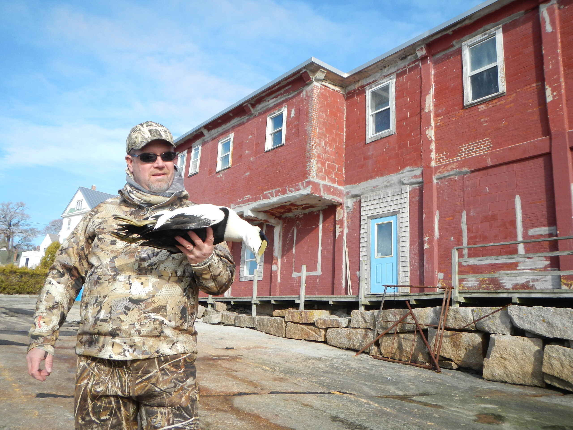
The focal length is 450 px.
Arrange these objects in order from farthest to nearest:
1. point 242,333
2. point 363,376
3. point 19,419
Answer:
point 242,333 > point 363,376 > point 19,419

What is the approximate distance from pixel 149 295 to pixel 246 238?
0.55 meters

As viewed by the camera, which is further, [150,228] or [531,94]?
[531,94]

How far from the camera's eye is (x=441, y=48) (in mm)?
11391

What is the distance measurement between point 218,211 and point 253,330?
37.1ft

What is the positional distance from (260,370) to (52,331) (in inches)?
197

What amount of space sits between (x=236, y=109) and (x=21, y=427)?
14.2 meters

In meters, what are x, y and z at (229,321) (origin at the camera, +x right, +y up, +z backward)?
(-1.80, -3.36, -14.17)

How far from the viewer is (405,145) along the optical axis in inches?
466

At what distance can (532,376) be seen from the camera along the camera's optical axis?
702 cm

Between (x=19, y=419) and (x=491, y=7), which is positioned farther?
(x=491, y=7)

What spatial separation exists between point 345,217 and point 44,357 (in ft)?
37.3

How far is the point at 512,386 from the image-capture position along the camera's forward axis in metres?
6.96

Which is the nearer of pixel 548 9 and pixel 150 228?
pixel 150 228

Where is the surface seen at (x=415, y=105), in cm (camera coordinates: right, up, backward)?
(339, 289, -1183)

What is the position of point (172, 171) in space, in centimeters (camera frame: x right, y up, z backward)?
(-66, 25, -260)

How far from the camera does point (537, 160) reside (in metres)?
9.27

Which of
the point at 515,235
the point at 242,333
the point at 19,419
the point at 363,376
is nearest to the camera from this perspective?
the point at 19,419

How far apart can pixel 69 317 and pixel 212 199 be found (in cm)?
647

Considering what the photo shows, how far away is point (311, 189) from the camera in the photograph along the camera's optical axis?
41.5ft

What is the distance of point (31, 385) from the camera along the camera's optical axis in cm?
499

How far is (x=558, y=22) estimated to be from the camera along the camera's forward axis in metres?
9.28

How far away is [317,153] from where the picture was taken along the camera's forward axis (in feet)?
42.8
